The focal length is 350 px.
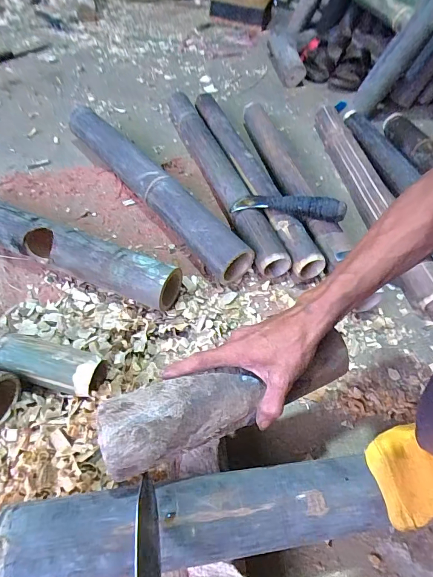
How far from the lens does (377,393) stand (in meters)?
0.521

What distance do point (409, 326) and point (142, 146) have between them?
707 millimetres

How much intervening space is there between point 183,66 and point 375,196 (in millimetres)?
827

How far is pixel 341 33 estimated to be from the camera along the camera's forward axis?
107.8 cm

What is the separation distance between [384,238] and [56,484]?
0.441 m

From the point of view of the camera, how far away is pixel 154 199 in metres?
0.665

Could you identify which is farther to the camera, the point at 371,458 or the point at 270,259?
the point at 270,259

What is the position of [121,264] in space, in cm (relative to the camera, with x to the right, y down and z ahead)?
(-14.6, -3.8, 54.0)

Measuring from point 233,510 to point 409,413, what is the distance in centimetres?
31.3

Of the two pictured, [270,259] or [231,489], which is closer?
[231,489]

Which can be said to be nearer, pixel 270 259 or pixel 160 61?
pixel 270 259

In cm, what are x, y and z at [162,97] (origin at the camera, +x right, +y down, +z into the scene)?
(-15.9, -56.2, 103.6)

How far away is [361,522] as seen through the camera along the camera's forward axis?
0.347 m

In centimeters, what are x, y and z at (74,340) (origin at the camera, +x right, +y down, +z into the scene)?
(-21.4, 7.8, 52.8)

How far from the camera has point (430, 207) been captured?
0.324 meters

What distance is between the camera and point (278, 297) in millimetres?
608

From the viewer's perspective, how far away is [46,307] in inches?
22.47

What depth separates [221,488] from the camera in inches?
13.27

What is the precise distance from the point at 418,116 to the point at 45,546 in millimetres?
1241

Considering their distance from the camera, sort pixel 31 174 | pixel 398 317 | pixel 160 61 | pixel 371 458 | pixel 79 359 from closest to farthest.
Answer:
pixel 371 458, pixel 79 359, pixel 398 317, pixel 31 174, pixel 160 61

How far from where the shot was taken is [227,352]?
1.115 ft

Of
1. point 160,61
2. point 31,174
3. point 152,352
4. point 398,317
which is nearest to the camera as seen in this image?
point 152,352

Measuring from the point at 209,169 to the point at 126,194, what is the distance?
0.184 meters
